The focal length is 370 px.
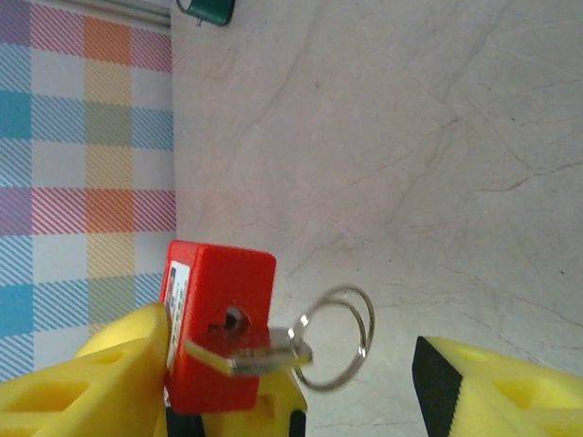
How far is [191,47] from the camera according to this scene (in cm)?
65.6

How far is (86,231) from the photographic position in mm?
704

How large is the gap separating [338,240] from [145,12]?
2.382 ft

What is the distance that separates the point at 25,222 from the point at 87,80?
0.984 ft

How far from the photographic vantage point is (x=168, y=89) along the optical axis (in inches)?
31.82

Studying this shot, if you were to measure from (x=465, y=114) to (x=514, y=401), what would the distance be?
0.186 m

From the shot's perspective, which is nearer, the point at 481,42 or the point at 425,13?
the point at 481,42

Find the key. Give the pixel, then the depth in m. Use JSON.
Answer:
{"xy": [254, 353], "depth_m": 0.074}

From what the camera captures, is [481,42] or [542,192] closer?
[542,192]

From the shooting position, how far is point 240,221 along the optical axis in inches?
19.31

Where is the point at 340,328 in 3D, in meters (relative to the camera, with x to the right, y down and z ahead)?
(0.042, 0.094, 0.321)

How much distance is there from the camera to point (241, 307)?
0.086 metres

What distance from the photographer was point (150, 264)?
763 millimetres

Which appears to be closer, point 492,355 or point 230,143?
point 492,355

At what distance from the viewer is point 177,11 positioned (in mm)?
722

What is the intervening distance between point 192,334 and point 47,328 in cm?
73.5

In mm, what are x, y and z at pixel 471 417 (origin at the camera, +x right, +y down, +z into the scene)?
(31, 34, 64)

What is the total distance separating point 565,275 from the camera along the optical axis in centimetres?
18.0
